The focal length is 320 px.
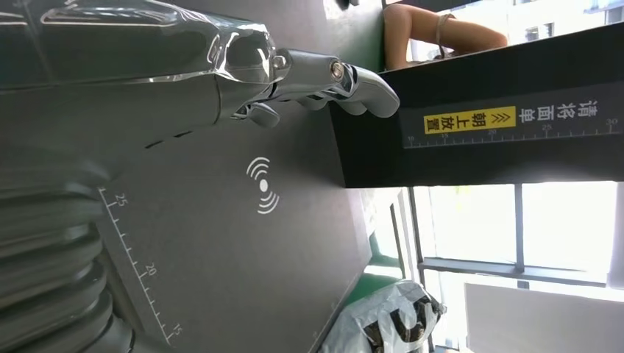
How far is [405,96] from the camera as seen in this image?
1.217ft

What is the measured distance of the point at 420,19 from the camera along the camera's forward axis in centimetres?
69.7
